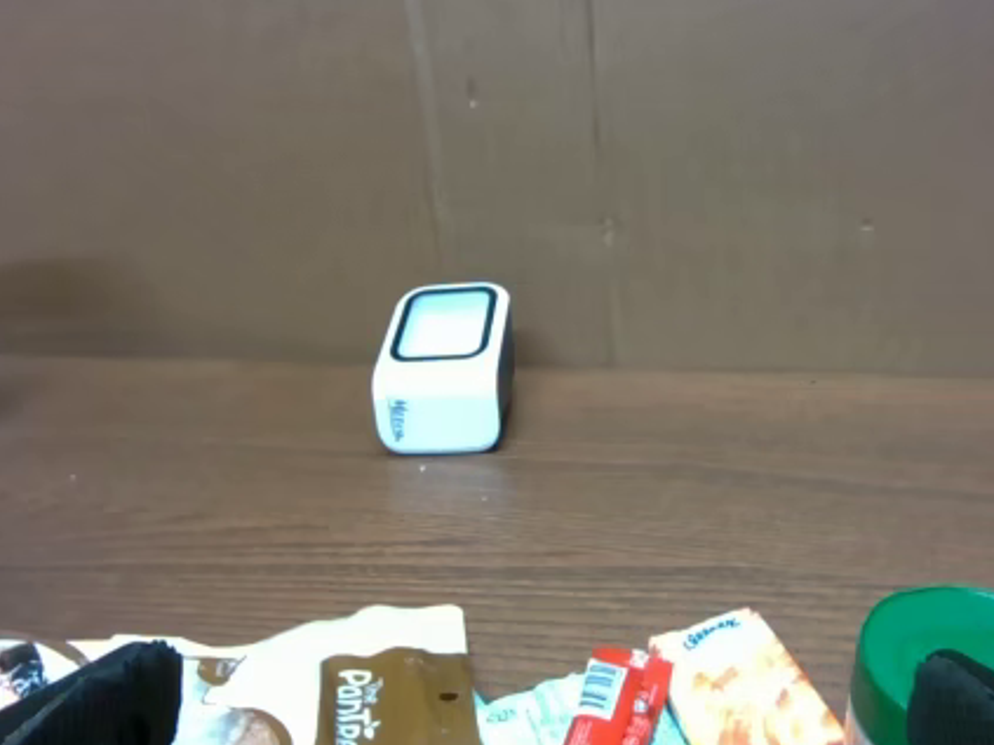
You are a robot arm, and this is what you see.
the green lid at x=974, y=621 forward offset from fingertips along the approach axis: 11 cm
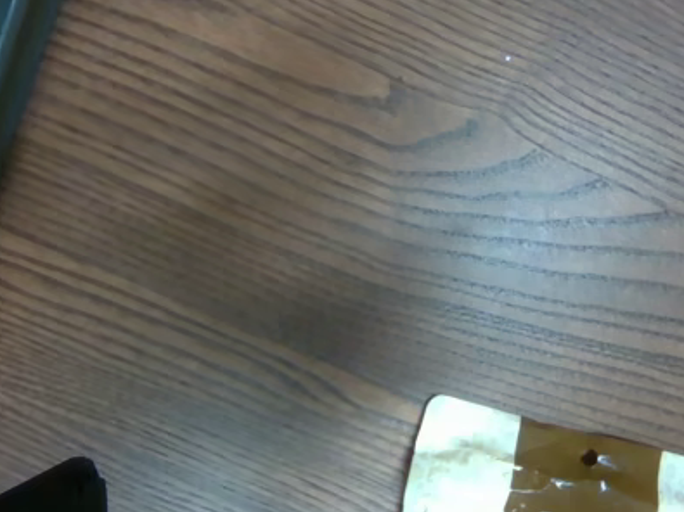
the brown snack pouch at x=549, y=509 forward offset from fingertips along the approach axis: 12 cm
